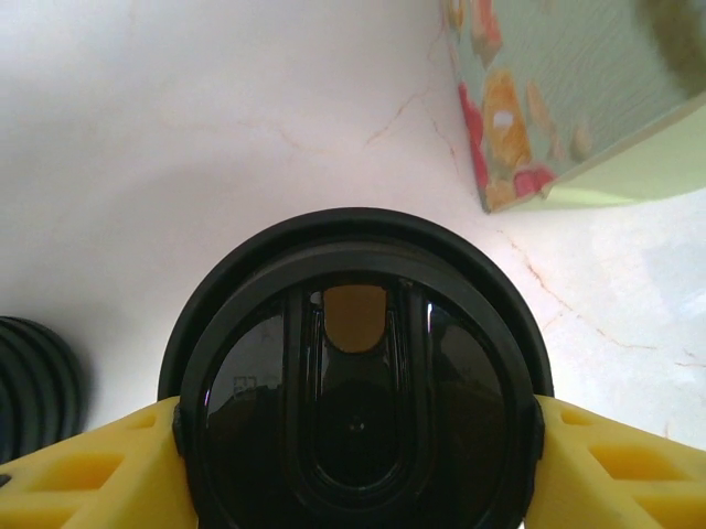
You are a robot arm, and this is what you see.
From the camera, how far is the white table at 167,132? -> ~9.1 in
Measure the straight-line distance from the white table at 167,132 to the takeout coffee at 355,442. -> ~8.1 in
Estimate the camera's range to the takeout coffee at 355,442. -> ~3.3 in
